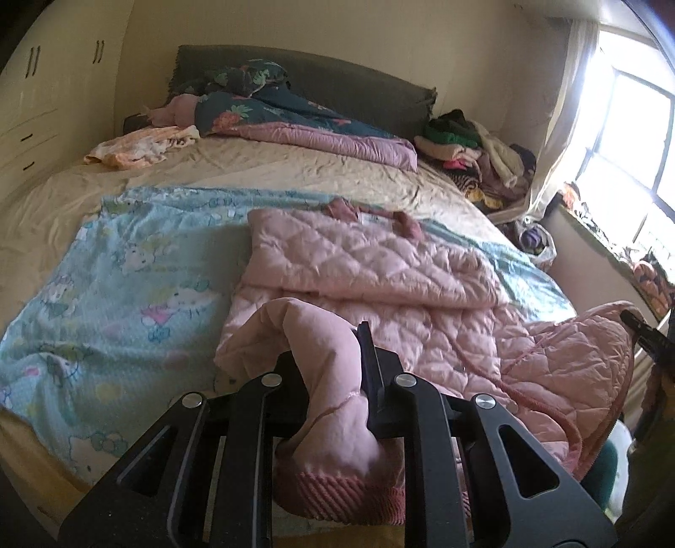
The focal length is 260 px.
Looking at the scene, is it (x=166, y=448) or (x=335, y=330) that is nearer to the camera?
(x=166, y=448)

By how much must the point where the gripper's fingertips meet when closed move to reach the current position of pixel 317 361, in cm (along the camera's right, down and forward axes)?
(-0.6, -0.5, -5.0)

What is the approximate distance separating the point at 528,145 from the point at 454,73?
96.6 centimetres

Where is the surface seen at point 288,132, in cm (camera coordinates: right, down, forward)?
(-23.1, -64.3, 110.3)

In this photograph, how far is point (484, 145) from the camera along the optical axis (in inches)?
63.49

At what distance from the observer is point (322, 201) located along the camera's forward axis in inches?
24.76

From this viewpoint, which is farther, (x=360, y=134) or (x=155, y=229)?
(x=360, y=134)

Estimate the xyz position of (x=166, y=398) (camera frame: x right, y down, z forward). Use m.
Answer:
(-0.172, 0.132, 0.197)

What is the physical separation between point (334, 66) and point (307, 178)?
1471mm

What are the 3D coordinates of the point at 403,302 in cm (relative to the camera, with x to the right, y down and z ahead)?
(9.9, 5.2, 37.8)

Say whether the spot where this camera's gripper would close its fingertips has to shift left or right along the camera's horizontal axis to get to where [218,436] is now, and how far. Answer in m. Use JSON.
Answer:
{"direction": "left", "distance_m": 0.034}

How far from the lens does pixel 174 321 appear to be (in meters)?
0.28

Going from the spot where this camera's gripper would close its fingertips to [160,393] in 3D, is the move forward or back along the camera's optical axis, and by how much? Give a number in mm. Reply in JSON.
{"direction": "forward", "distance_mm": 68}

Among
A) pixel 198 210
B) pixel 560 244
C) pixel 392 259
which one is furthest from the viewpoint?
pixel 560 244

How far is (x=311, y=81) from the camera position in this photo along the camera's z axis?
1.57m

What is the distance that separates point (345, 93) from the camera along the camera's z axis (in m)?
1.66

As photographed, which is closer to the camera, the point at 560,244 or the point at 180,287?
the point at 180,287

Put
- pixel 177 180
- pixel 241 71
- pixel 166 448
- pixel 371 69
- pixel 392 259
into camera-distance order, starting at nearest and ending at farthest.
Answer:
pixel 166 448
pixel 392 259
pixel 177 180
pixel 241 71
pixel 371 69

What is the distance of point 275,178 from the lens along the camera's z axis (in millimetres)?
748

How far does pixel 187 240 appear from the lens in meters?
0.41

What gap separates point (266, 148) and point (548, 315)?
3.994 ft

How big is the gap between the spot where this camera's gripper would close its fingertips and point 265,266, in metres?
0.23

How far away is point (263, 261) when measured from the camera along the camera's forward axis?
1.121ft

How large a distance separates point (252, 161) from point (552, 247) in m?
1.92

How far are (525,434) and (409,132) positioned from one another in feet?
7.36

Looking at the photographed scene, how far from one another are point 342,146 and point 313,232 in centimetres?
97.0

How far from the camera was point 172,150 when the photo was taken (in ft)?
2.66
